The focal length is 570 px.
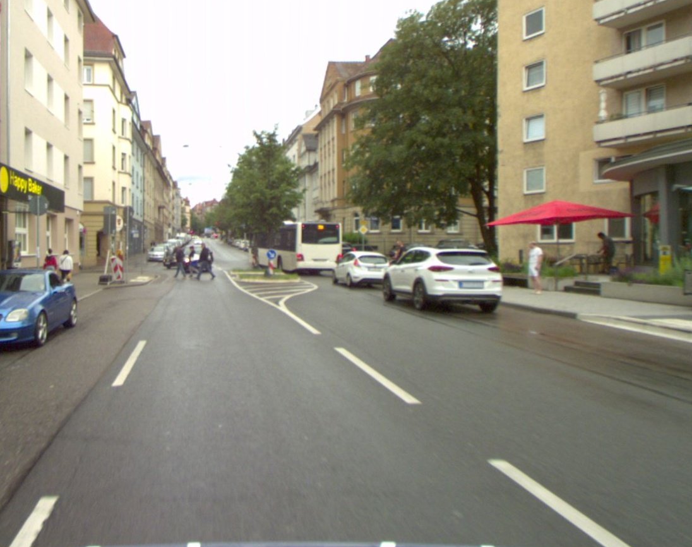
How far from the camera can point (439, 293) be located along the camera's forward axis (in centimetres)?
1425

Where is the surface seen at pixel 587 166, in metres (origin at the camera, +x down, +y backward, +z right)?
(-5.15, -31.26, 10.70)

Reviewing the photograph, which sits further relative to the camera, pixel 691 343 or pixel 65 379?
pixel 691 343

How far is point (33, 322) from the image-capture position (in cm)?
847

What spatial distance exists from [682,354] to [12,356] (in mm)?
11034

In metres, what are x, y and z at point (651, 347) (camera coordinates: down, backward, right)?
(1.23, -11.49, 4.83)

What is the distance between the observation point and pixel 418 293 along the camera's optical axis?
1548 cm

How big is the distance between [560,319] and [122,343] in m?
10.3

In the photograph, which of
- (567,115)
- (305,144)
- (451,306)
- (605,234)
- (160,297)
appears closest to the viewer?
(451,306)

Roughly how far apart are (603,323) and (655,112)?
16.7m

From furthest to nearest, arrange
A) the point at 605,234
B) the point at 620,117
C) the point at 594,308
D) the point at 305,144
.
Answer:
the point at 305,144, the point at 620,117, the point at 605,234, the point at 594,308

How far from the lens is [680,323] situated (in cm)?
1373

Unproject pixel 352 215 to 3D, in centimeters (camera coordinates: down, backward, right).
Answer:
(-565, -5821, -19)

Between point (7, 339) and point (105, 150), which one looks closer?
point (7, 339)

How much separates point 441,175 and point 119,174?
2784cm

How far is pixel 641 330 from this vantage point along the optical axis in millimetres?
13004

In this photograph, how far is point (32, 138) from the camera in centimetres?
2199

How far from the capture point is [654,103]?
29.1m

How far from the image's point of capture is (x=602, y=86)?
30.6 metres

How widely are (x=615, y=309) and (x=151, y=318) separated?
37.4 ft

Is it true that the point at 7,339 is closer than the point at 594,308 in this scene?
Yes

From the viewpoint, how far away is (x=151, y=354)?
8.64 m

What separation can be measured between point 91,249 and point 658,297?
3781 cm
